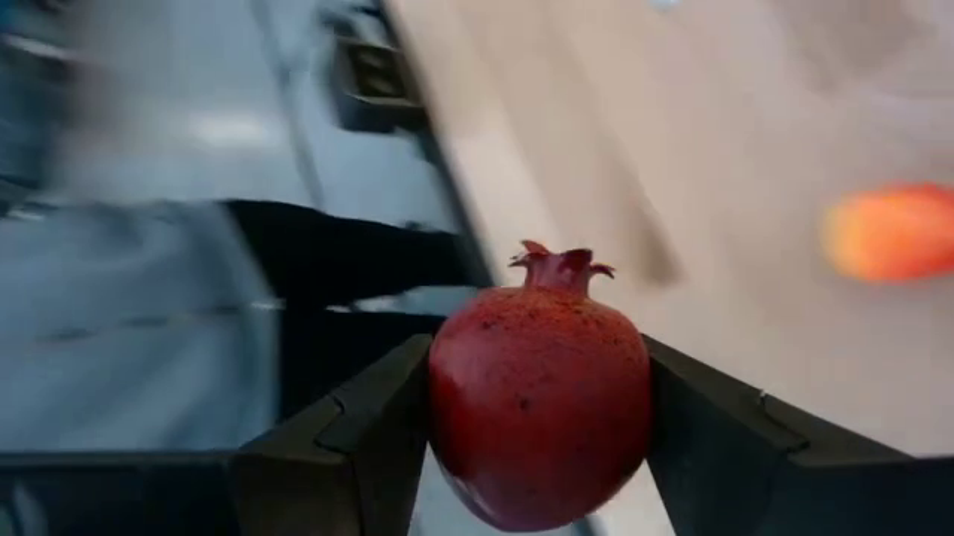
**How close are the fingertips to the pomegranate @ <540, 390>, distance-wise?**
roughly 1.1 inches

